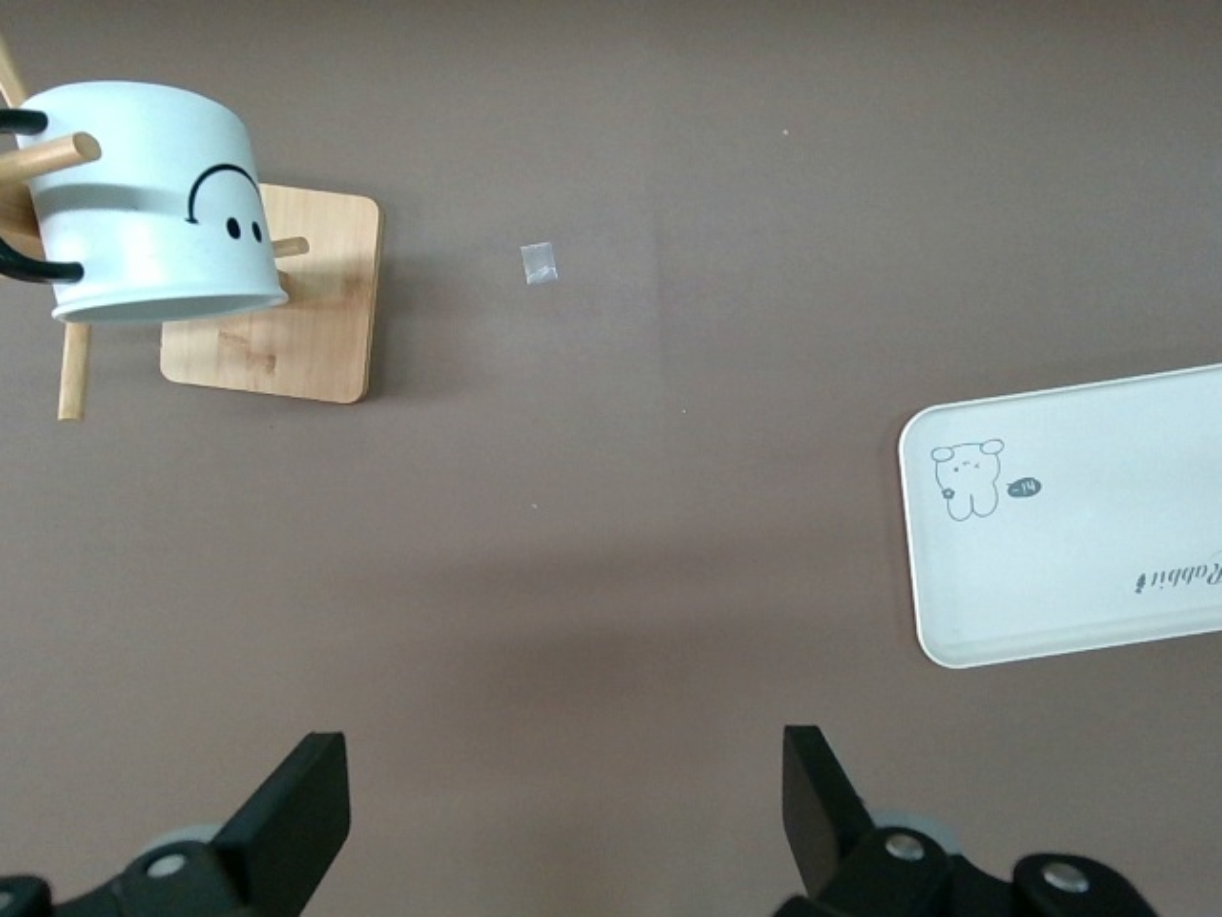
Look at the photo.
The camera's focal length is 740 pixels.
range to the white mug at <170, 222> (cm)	30.1
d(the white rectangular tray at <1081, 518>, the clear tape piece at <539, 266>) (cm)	48.2
